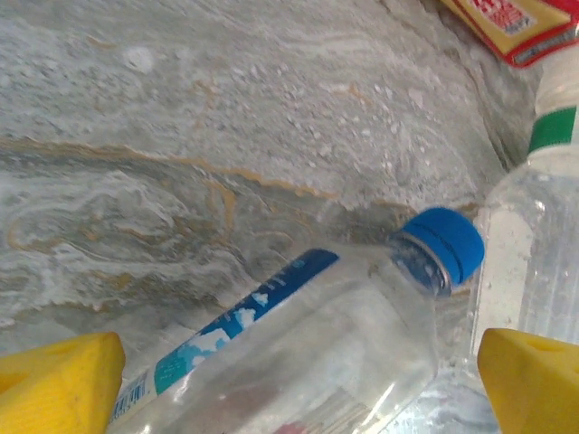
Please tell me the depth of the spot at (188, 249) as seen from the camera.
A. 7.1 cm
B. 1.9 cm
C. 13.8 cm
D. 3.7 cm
C.
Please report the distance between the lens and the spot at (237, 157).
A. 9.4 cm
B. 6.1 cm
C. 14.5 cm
C.
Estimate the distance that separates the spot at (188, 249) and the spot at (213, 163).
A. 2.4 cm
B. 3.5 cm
B.
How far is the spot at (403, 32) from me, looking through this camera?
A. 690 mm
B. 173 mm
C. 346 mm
B.
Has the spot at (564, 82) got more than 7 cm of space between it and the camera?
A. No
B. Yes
B.
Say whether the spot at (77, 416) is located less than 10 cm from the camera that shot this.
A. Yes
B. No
A.
